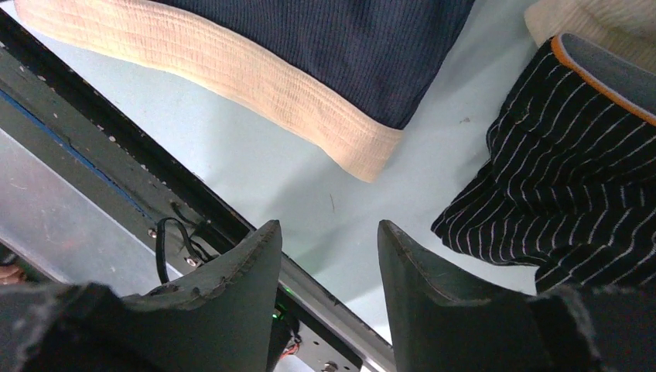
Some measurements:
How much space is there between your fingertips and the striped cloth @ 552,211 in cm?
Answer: ~9 centimetres
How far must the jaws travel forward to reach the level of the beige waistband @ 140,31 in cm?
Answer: ~9 centimetres
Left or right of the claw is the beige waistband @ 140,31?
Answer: left
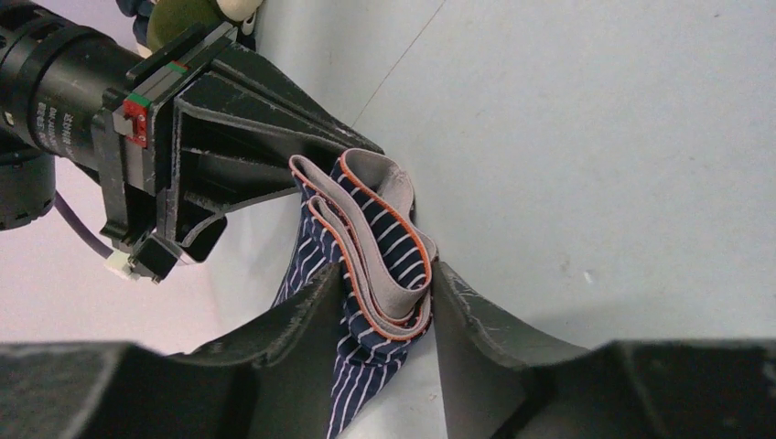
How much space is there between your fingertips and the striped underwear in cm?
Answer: ~2 centimetres
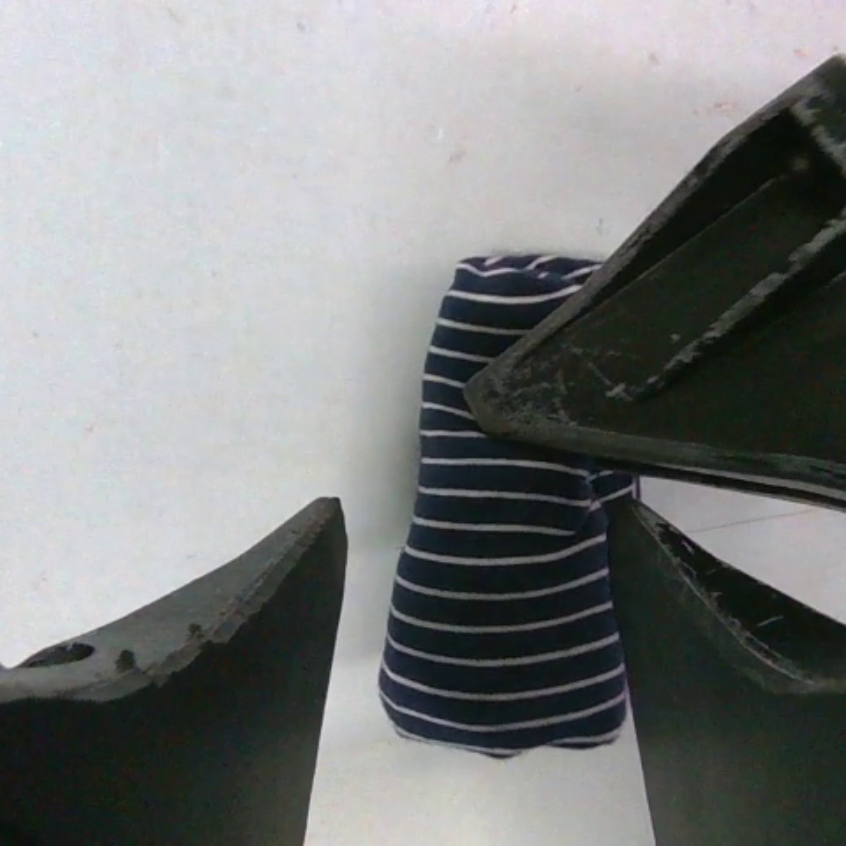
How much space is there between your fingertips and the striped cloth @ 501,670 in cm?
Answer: ~3 centimetres
